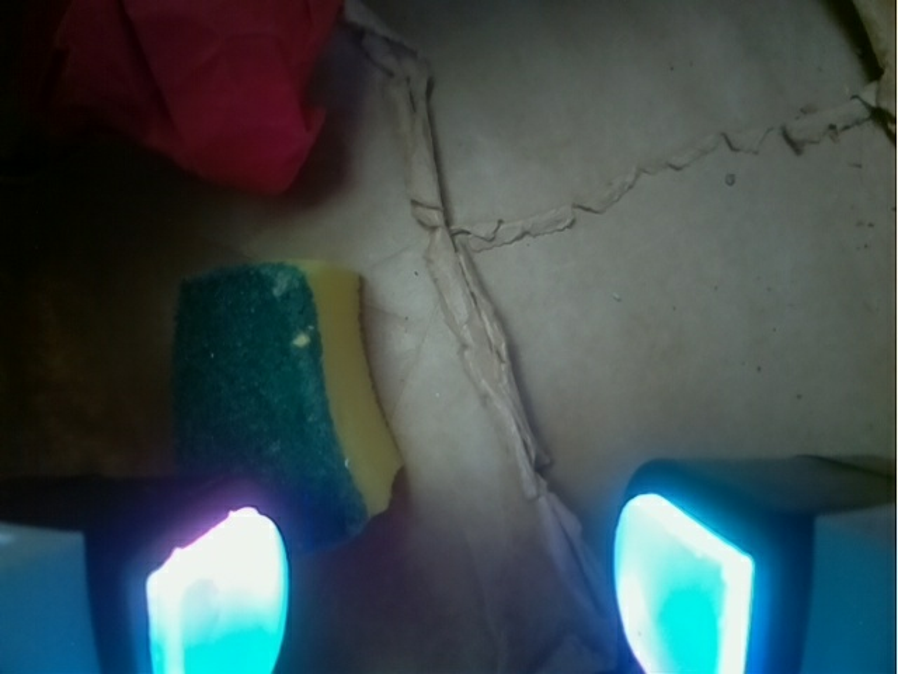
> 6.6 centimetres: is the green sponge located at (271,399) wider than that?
no
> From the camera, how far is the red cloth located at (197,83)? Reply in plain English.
The distance between the lens and the red cloth located at (197,83) is 6.9 centimetres.
